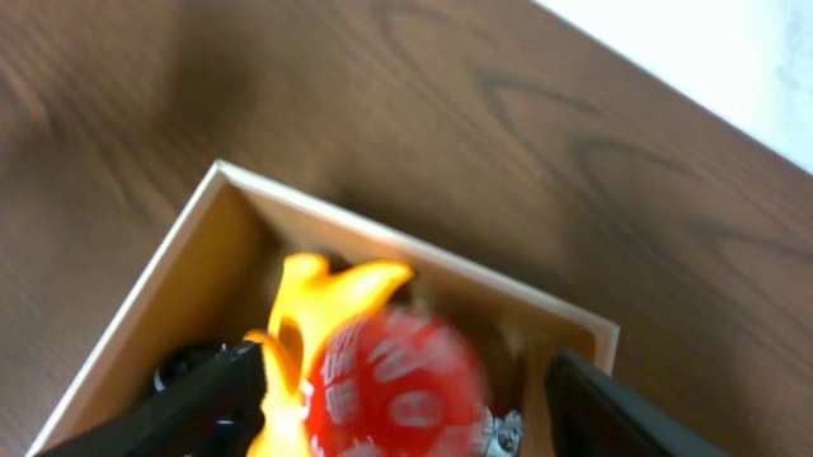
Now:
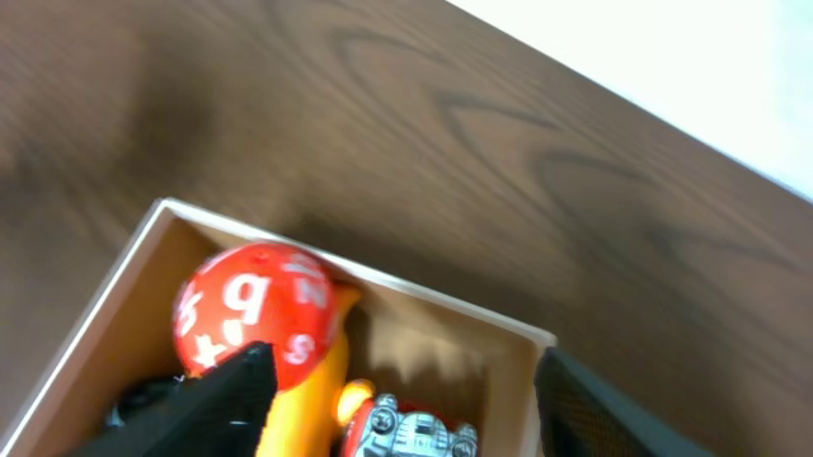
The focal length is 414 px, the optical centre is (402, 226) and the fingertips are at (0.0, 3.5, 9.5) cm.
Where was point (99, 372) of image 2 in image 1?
[145, 338]
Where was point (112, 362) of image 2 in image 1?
[157, 328]
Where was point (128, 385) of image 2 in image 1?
[171, 351]
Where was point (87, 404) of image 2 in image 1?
[131, 370]
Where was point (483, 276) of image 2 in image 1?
[521, 261]
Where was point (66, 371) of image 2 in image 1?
[112, 343]
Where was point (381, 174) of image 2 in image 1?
[422, 151]
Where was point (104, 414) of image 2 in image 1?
[146, 381]
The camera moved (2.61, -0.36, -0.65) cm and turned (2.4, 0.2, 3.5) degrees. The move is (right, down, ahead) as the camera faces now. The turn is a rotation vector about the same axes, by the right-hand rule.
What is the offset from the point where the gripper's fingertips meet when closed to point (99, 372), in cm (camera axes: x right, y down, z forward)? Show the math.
In image 1: (145, 338)
Lens distortion: small
Without the rotation = (145, 338) rotated by (-2.4, -0.2, -3.5) degrees = (148, 373)
Shift in x = 148 - 99 = 49 px
Pixels from centre = 148 - 402 = -254 px
Depth = (focal length * move right - pixels from centre * move ahead) / shift = (414 * 2.61 - (-254) * (-0.65)) / 49 = (1080.54 - 165.1) / 49 = 915.44 / 49 = 18.7 cm
Right of the camera ≈ -13.9 cm
Down from the camera ≈ 6.7 cm
Offset = (right, down, depth) - fingertips = (-13.9, 6.7, 18.7) - (0.0, 3.5, 9.5) = (-13.9, 3.2, 9.2) cm
Between the fingers? no
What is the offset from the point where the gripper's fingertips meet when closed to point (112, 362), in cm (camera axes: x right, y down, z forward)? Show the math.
In image 1: (157, 328)
Lens distortion: small
Without the rotation = (157, 328) rotated by (-2.4, -0.2, -3.5) degrees = (159, 362)
Shift in x = 159 - 112 = 47 px
Pixels from centre = 159 - 402 = -243 px
Depth = (focal length * move right - pixels from centre * move ahead) / shift = (414 * 2.61 - (-243) * (-0.65)) / 47 = (1080.54 - 157.95) / 47 = 922.59 / 47 = 19.6 cm
Right of the camera ≈ -13.9 cm
Down from the camera ≈ 6.5 cm
Offset = (right, down, depth) - fingertips = (-13.9, 6.5, 19.6) - (0.0, 3.5, 9.5) = (-13.9, 3.0, 10.1) cm
Between the fingers? no
